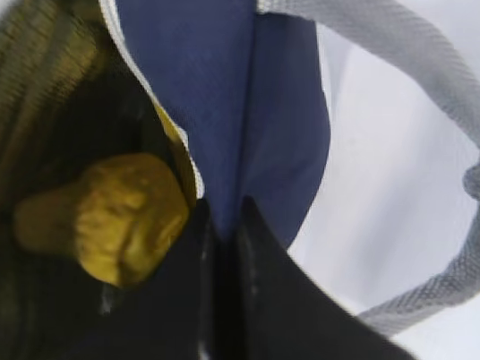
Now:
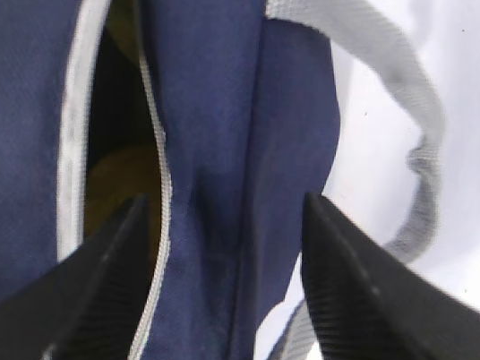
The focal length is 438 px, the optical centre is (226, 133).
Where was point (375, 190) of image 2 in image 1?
[358, 204]
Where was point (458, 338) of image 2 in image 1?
on the gripper
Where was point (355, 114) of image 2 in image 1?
[342, 136]
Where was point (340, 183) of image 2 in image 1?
[327, 197]
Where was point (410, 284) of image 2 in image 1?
on the gripper
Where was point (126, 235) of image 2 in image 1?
on the gripper
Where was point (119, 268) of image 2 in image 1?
on the gripper
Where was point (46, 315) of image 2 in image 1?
on the gripper
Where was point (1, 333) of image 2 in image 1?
on the gripper
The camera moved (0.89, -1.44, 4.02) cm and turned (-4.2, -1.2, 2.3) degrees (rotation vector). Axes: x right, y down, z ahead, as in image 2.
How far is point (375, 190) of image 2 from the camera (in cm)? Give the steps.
Same point in image 1: (358, 204)
Lens distortion: small
Corrected for the turn = (358, 204) rotated by (4.2, 1.2, -2.3) degrees = (369, 166)
Disparity in y = 166 − 190 = -24 px
Pixels from centre = 166 − 133 = 33 px
Depth = (focal length × move down − pixels from centre × move ahead) ÷ disparity = (438 × (-1.44) − 33 × 4.02) ÷ (-24) = (-630.72 − 132.66) ÷ (-24) = -763.38 ÷ (-24) = 31.8 cm
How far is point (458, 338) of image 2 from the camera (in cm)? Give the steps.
Same point in image 1: it moves with the camera, so can't triangulate
Depth by eye ≈ 6.1 cm
